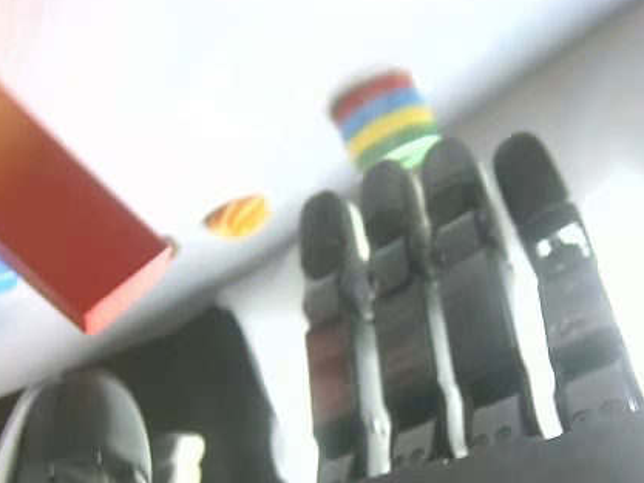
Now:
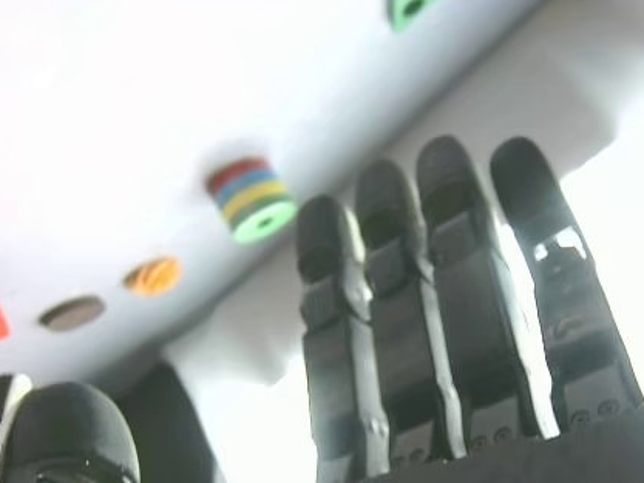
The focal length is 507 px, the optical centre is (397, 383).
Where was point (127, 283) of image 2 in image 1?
[208, 223]
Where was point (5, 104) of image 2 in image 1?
out of view
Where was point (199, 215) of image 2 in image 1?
[317, 147]
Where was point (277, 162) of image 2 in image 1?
[420, 81]
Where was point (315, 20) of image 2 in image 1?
out of view
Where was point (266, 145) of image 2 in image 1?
[420, 56]
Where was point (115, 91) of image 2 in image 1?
out of view
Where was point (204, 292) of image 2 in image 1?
[280, 234]
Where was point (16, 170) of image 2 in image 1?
[115, 64]
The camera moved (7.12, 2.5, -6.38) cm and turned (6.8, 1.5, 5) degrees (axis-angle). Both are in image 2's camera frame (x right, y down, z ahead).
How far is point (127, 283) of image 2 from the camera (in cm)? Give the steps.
In image 1: (208, 223)
Lens distortion: small
With the camera's turn undone = (208, 223) rotated by (-6.8, -1.5, -5) degrees = (188, 303)
Shift in x = 188 - 127 = 61 px
Pixels from centre = 188 - 397 = -209 px
Depth = (focal length * move right - pixels from centre * move ahead) / shift = (507 * 7.12 - (-209) * (-6.38)) / 61 = (3609.84 - 1333.42) / 61 = 2276.42 / 61 = 37.3 cm
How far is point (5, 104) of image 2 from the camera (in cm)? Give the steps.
In image 1: out of view, so can't triangulate
Estimated depth: about 17.8 cm
